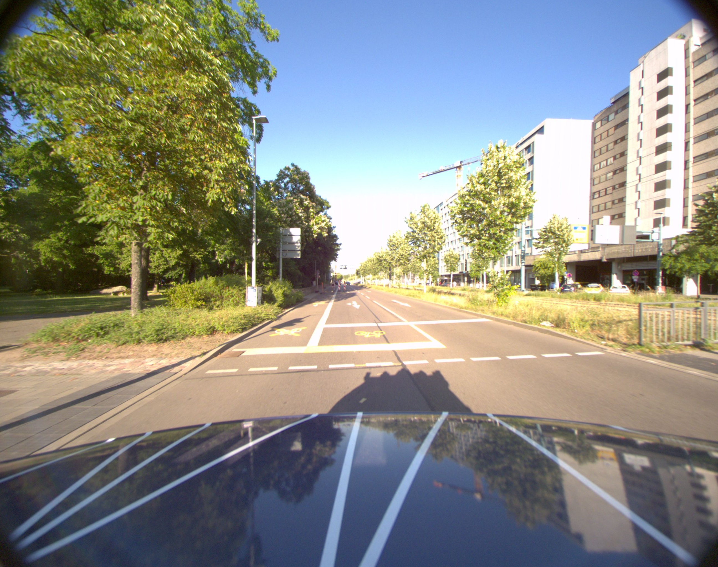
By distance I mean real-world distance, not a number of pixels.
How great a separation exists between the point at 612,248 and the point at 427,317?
40.6 m

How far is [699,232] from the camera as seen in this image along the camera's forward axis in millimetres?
13081

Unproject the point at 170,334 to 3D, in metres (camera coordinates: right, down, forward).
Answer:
(-4.73, 1.18, 6.27)

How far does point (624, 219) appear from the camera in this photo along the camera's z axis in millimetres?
45220

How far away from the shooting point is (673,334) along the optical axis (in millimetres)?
4935

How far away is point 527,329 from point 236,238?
14.7m

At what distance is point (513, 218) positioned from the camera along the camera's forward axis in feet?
37.6

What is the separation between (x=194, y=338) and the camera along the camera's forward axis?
6396 millimetres

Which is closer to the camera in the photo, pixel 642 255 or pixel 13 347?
pixel 13 347

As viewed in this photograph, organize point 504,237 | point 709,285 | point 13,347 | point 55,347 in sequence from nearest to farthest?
point 55,347 → point 13,347 → point 504,237 → point 709,285

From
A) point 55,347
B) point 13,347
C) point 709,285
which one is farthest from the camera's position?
point 709,285

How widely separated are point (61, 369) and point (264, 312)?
5.93m

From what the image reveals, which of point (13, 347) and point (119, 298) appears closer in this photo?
point (13, 347)

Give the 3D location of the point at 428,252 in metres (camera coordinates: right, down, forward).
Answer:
(5.49, -2.68, 20.25)

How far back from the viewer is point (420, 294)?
20374mm

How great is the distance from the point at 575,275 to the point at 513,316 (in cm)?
4653

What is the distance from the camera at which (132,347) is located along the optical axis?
5.52 m

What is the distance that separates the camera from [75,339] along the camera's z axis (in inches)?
224

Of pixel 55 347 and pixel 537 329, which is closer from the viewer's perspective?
pixel 55 347

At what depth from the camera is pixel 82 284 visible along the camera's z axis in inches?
1452

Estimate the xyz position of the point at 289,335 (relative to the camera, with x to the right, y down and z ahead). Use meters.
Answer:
(-2.21, 1.54, 7.84)

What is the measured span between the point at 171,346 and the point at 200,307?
17.2 feet

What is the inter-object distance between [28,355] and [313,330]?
21.3 ft
